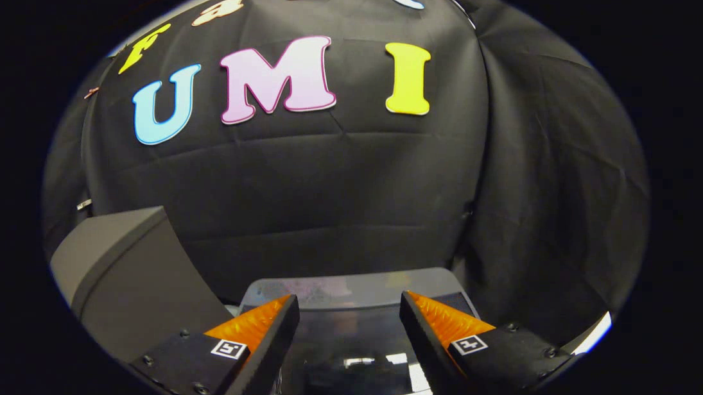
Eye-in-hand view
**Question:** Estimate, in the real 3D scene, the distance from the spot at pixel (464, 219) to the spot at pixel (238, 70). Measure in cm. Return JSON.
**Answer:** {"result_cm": 101.9}

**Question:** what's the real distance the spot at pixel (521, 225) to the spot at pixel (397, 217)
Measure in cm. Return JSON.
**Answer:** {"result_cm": 45.3}

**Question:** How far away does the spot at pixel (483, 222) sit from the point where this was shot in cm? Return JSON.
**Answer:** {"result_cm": 68.8}

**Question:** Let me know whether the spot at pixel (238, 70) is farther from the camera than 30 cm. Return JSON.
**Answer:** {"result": true}

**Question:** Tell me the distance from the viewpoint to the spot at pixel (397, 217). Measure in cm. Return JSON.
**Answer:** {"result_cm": 70.8}

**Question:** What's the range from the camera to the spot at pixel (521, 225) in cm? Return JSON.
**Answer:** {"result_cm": 52.8}

